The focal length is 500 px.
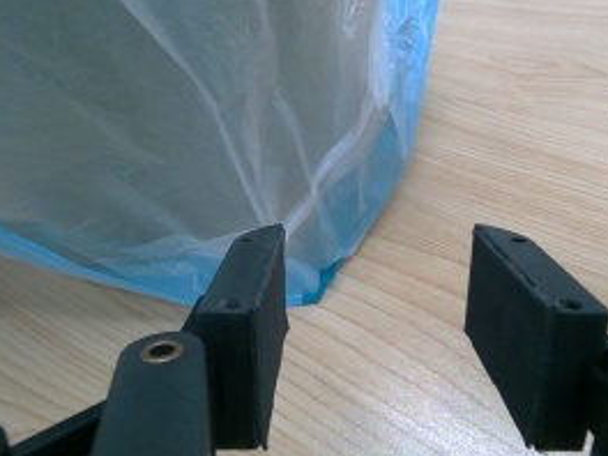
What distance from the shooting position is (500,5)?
0.32 meters

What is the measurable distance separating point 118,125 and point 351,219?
92 mm

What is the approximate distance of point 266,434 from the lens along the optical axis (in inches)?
3.21

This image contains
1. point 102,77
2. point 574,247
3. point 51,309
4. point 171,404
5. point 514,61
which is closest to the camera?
point 171,404

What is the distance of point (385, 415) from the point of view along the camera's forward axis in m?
0.15

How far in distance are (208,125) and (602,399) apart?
12.2 centimetres

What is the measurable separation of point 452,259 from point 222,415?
130 mm

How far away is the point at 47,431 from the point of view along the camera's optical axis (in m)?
0.07

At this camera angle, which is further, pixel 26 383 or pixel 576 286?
pixel 26 383

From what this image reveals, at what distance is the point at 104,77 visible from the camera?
138 mm

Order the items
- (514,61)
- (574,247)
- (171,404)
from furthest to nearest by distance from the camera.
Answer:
(514,61) → (574,247) → (171,404)

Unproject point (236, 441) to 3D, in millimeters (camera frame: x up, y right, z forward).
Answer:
(-33, -10, 77)

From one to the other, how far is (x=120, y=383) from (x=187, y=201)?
0.358 ft

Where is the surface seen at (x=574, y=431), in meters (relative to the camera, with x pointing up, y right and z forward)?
(-0.031, 0.041, 0.073)

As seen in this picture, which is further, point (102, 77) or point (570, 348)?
point (102, 77)

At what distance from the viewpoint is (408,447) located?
14.2 cm

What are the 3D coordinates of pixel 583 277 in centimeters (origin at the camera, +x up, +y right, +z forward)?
(-1.7, 9.7, 16.7)

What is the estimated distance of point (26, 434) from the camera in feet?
0.56

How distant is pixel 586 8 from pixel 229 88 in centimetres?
26.3

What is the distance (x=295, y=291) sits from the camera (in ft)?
0.61

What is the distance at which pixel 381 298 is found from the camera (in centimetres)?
18.0

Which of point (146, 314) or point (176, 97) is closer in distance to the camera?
point (176, 97)

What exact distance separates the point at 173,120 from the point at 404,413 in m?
0.11
